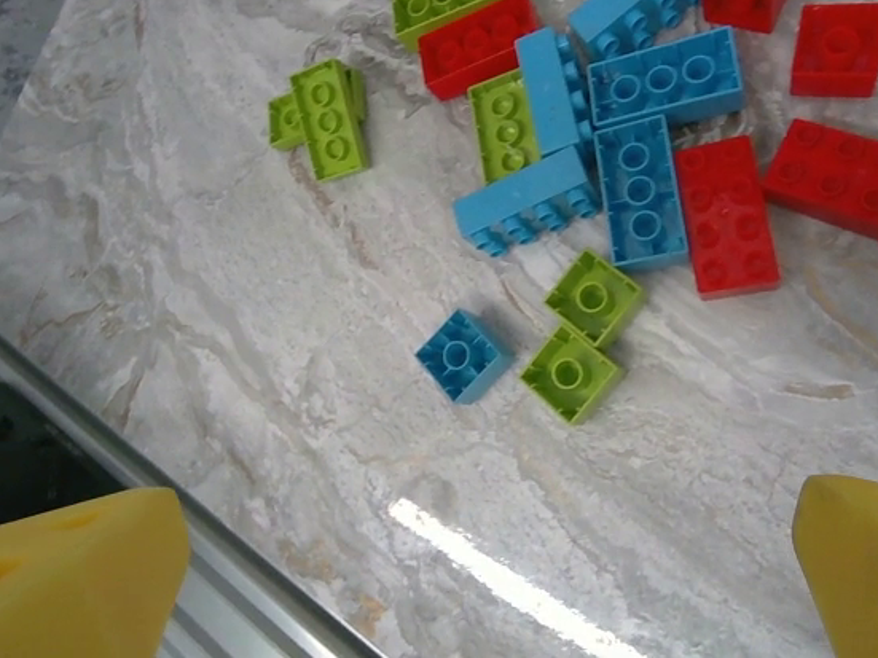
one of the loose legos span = 6.7 cm
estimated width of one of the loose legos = 3.2 cm
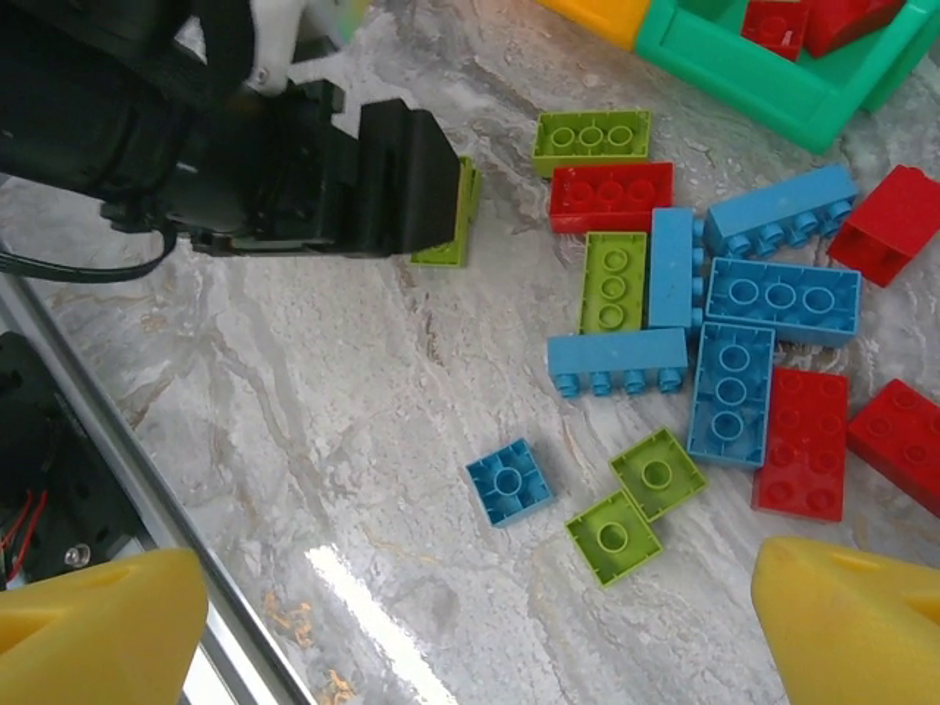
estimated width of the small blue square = 3.2 cm
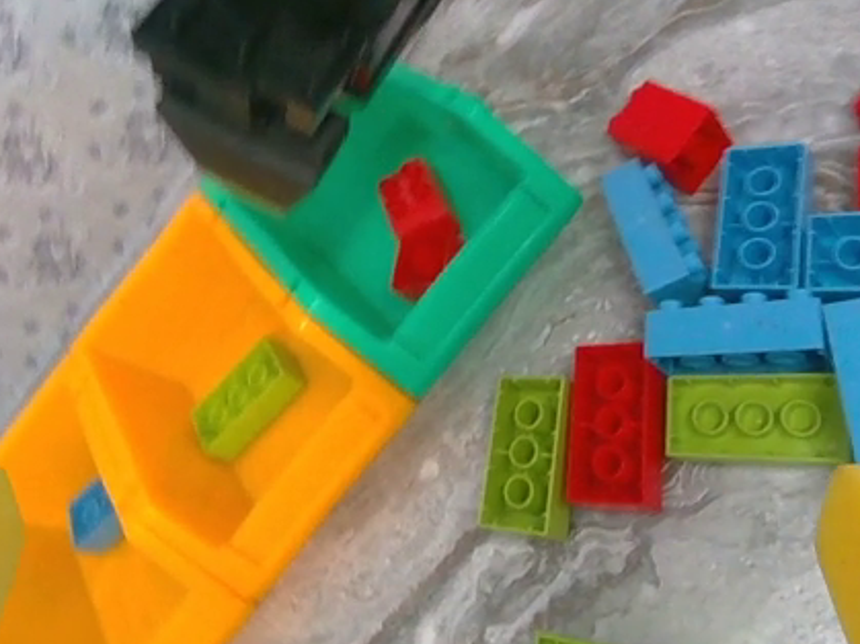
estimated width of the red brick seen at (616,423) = 3.7 cm
